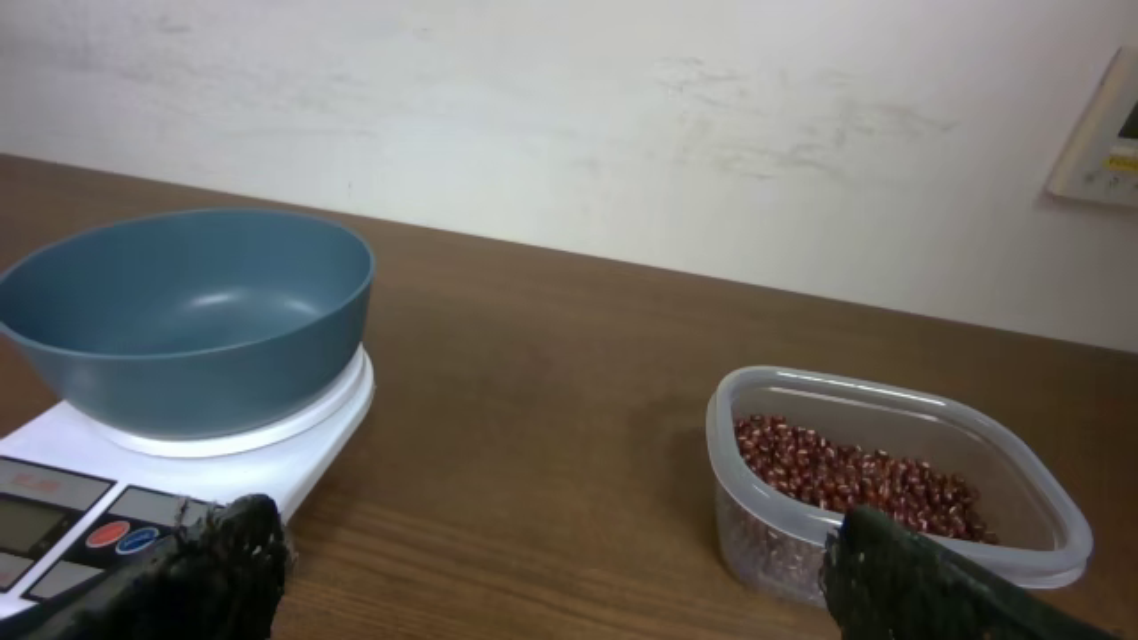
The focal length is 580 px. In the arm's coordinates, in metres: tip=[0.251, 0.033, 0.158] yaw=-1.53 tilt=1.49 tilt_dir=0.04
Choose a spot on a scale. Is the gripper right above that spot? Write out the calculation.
Scale: pixel (96, 482)
Where the gripper would land: below the picture
Offset right in the picture ≈ -0.211 m
Offset up in the picture ≈ 0.132 m
Picture right, in the arm's axes = (cos(yaw), sin(yaw)) = (cos(-1.53), sin(-1.53)) = (0.041, -0.999)
Picture up, in the arm's axes = (-sin(yaw), cos(yaw)) = (0.999, 0.041)
Move = offset right * picture right + offset up * picture up = -0.211 * (0.041, -0.999) + 0.132 * (0.999, 0.041) = (0.123, 0.216) m
Target = tip + move = (0.251, 0.033) + (0.123, 0.216) = (0.374, 0.249) m
Distance to move = sqrt(0.123^2 + 0.216^2) = 0.249 m
Lined up (within 0.02 m)? 0.249 >= 0.02, so no
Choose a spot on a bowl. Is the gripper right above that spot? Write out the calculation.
Bowl: pixel (184, 313)
Where the gripper would land: below the picture
Offset right in the picture ≈ -0.229 m
Offset up in the picture ≈ 0.245 m
Picture right, in the arm's axes = (cos(yaw), sin(yaw)) = (cos(-1.53), sin(-1.53)) = (0.041, -0.999)
Picture up, in the arm's axes = (-sin(yaw), cos(yaw)) = (0.999, 0.041)
Move = offset right * picture right + offset up * picture up = -0.229 * (0.041, -0.999) + 0.245 * (0.999, 0.041) = (0.235, 0.239) m
Target = tip + move = (0.251, 0.033) + (0.235, 0.239) = (0.486, 0.272) m
Distance to move = sqrt(0.235^2 + 0.239^2) = 0.335 m
Lined up (within 0.02 m)? 0.335 >= 0.02, so no
